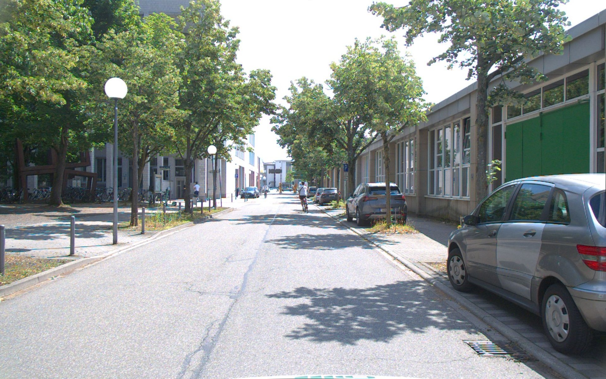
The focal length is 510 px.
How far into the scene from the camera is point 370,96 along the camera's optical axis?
1653 cm

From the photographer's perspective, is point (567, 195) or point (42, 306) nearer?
point (567, 195)

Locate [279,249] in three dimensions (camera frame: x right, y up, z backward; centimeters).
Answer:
(-70, -146, -1248)

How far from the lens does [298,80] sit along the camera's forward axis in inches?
1122

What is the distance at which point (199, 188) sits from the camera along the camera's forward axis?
163 feet

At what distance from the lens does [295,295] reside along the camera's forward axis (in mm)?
7291

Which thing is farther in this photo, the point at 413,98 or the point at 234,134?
the point at 234,134

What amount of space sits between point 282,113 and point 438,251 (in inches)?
647

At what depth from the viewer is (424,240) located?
1491 centimetres

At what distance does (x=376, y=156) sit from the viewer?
40324 millimetres

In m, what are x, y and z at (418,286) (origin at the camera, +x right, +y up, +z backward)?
(1.73, -1.49, -7.96)

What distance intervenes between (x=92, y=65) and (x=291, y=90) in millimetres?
13740

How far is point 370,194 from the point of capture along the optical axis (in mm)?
19623

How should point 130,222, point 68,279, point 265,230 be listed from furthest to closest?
point 130,222
point 265,230
point 68,279

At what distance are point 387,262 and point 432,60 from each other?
154 inches

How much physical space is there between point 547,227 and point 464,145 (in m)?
15.8

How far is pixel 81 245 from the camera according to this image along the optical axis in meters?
12.9

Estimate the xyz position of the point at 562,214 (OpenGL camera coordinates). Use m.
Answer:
(2.51, -0.26, -5.01)

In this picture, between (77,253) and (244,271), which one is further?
(77,253)

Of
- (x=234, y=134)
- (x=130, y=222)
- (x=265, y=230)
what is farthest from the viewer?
(x=234, y=134)

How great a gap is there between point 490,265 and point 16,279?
7054 mm

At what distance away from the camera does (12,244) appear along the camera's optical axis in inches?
483

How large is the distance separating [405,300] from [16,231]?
13330mm
